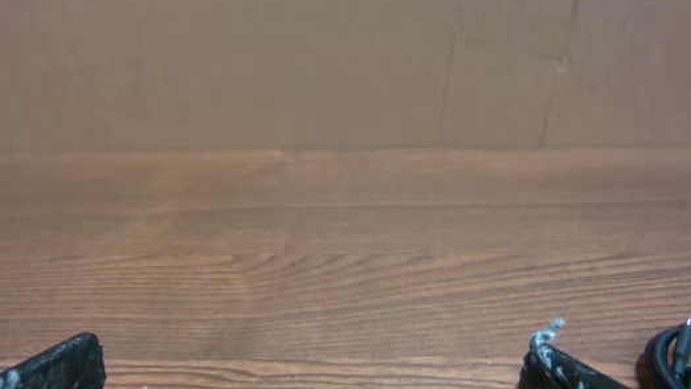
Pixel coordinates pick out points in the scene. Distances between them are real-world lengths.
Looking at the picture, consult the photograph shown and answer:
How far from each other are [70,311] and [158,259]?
0.084 metres

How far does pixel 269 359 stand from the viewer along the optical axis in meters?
0.295

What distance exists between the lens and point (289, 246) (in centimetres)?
41.3

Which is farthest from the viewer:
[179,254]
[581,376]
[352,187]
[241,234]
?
[352,187]

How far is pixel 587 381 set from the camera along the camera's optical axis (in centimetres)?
7.6

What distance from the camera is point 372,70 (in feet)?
1.905

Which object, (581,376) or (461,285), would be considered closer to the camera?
(581,376)

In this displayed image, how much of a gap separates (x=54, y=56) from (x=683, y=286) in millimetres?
743

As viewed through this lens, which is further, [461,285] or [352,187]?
[352,187]

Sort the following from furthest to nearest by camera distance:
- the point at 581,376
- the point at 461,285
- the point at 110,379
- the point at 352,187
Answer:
1. the point at 352,187
2. the point at 461,285
3. the point at 110,379
4. the point at 581,376

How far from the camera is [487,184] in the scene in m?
0.533

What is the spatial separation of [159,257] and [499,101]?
48.0 cm

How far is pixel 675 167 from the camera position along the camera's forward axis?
0.578 m

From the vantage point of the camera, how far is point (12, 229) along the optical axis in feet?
1.409

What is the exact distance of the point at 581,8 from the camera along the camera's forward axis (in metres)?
0.557

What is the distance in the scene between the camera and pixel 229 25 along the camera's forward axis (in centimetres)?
54.6

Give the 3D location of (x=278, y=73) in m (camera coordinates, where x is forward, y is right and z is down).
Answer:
(0.577, -0.090, -0.162)

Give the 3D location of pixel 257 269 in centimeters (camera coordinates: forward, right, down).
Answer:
(38.1, -8.0, 6.7)

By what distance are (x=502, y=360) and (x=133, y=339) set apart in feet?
0.874

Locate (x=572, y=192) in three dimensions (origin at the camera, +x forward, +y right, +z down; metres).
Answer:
(0.515, 0.262, -0.002)

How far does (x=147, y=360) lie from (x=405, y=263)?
0.226 meters

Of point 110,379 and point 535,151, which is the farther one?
point 535,151

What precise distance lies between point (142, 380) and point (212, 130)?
0.403 m
